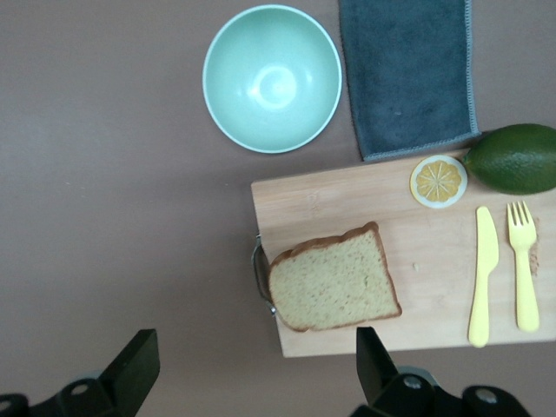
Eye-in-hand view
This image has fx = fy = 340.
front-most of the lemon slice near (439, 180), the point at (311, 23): The point at (311, 23).
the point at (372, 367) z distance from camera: 11.9 cm.
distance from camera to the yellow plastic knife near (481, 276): 38.4 cm.
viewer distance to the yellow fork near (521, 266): 37.5 cm.
